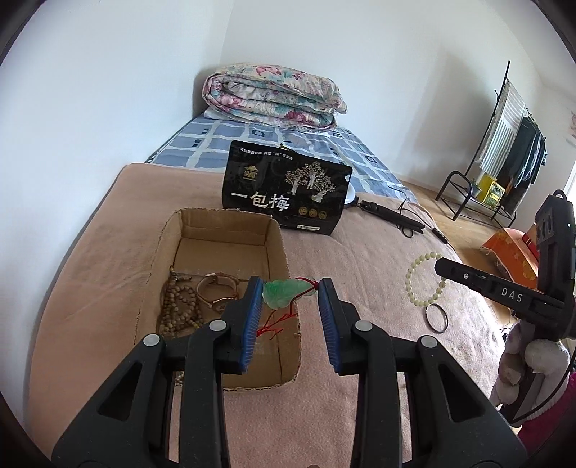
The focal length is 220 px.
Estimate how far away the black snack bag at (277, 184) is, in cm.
42.0
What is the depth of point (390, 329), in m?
0.313
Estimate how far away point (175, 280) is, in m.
0.284
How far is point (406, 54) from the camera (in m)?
1.160
